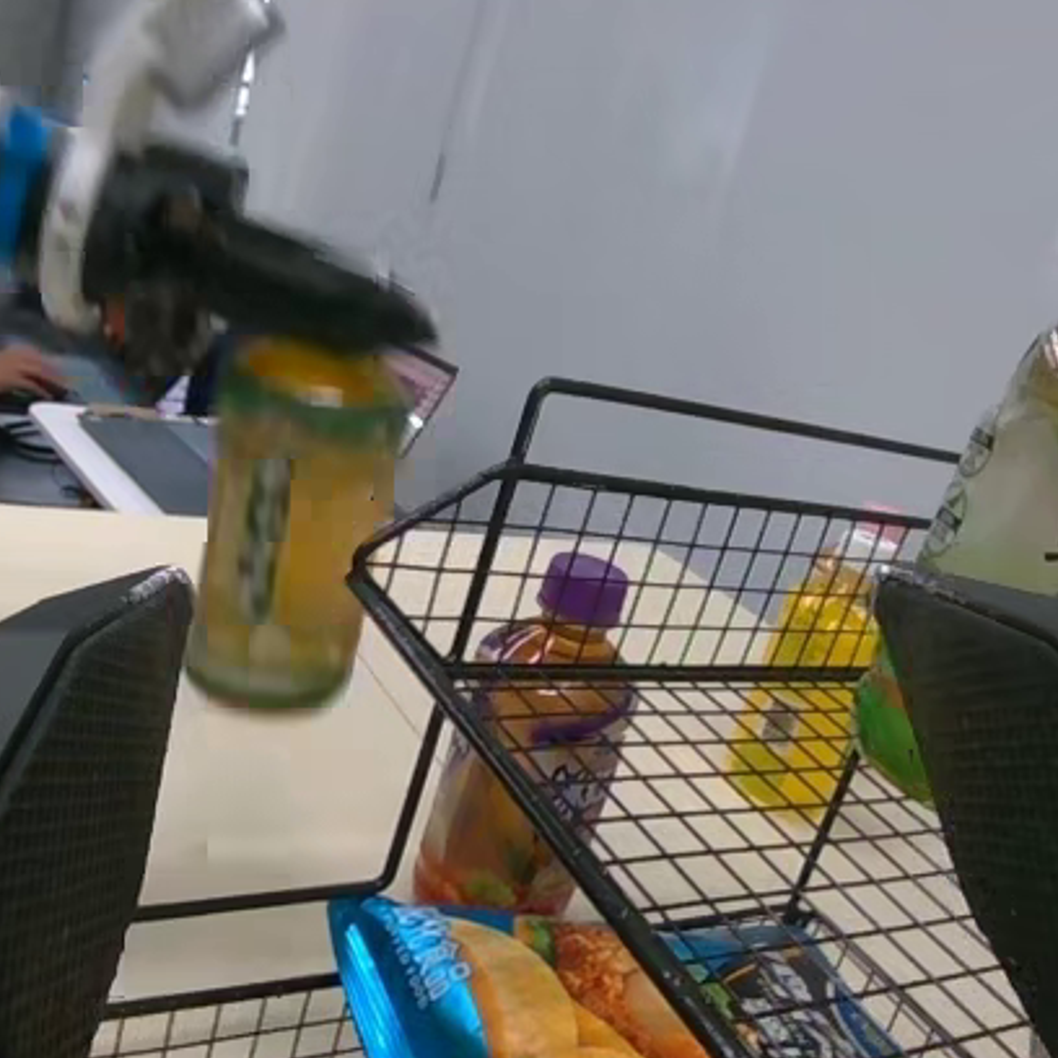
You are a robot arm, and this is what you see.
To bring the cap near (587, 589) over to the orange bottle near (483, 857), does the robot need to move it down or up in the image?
down

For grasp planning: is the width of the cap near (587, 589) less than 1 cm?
No.

